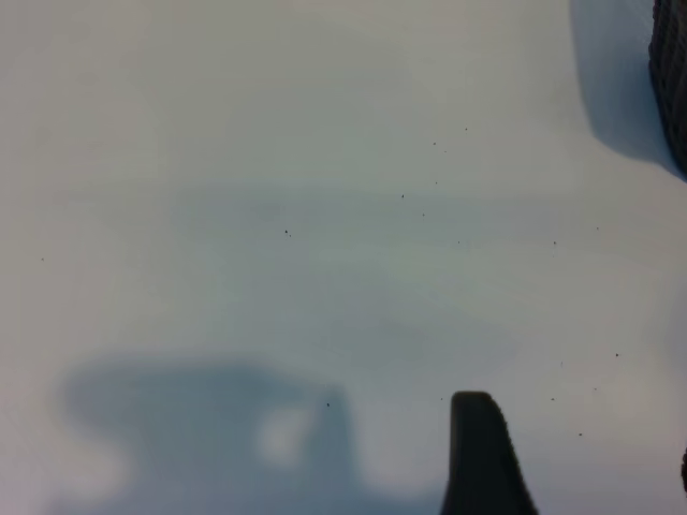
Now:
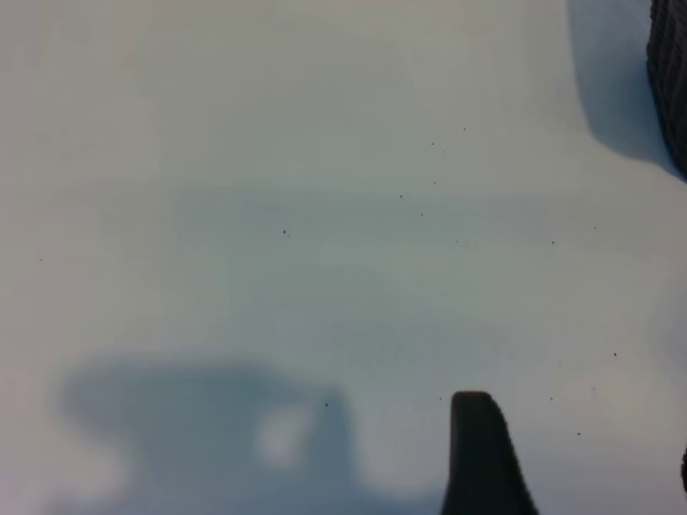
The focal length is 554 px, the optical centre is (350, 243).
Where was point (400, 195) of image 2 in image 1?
[401, 195]
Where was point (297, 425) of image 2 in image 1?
[298, 425]
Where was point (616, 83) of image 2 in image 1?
[618, 82]
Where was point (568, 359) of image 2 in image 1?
[568, 360]
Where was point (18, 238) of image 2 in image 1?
[20, 238]
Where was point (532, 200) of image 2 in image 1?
[533, 200]
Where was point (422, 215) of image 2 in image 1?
[423, 215]
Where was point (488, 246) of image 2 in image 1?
[489, 246]
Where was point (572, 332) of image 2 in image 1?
[573, 332]
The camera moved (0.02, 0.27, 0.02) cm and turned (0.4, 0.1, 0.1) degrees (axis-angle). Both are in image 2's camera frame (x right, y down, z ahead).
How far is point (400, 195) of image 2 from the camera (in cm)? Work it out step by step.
Same point in image 1: (401, 195)
Lens distortion: small
Corrected for the turn = (401, 195) rotated by (-0.4, -0.1, -0.1) degrees = (400, 199)
Disparity in y = 199 − 195 = 4 px, too small to triangulate
Estimated depth ≈ 37.1 cm
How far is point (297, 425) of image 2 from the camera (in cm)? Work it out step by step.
Same point in image 1: (298, 425)
Lens distortion: small
Corrected for the turn = (298, 425) rotated by (-0.4, -0.1, -0.1) degrees = (297, 429)
Disparity in y = 429 − 425 = 4 px, too small to triangulate
Estimated depth ≈ 29.5 cm
